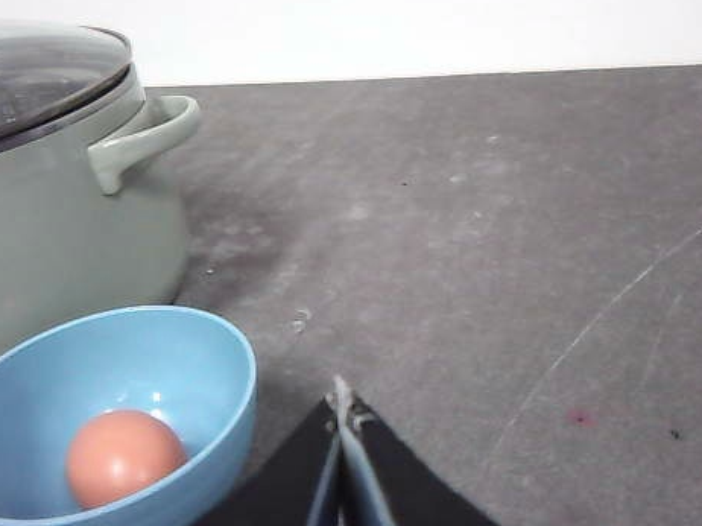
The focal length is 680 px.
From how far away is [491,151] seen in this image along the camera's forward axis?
561mm

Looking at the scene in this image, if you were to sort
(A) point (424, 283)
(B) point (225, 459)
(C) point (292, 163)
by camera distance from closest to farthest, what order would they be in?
(B) point (225, 459) < (A) point (424, 283) < (C) point (292, 163)

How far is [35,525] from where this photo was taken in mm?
206

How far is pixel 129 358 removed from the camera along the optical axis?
0.307 m

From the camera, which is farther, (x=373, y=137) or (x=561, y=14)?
(x=561, y=14)

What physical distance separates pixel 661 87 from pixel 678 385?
421 millimetres

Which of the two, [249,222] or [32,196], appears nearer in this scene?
[32,196]

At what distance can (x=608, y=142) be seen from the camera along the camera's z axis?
54.8 cm

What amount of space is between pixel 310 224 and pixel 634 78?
383mm

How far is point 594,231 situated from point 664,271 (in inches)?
2.22

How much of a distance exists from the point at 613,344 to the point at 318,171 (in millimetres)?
305

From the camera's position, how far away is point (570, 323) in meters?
0.353

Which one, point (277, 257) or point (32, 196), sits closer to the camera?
point (32, 196)

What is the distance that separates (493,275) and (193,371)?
0.185 meters

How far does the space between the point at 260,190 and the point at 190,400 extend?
0.887 feet

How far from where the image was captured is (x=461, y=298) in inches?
15.06

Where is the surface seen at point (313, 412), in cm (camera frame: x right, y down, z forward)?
(-0.7, 2.6, 11.9)

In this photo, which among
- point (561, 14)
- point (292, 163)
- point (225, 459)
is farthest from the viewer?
point (561, 14)

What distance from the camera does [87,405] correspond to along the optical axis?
0.990 ft

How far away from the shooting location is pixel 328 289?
1.342 feet

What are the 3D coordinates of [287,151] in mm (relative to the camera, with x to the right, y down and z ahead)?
(-57, -101, 618)

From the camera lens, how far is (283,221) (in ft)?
1.625

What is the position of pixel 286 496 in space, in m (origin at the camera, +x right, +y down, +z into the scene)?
(-0.008, 0.031, 0.089)
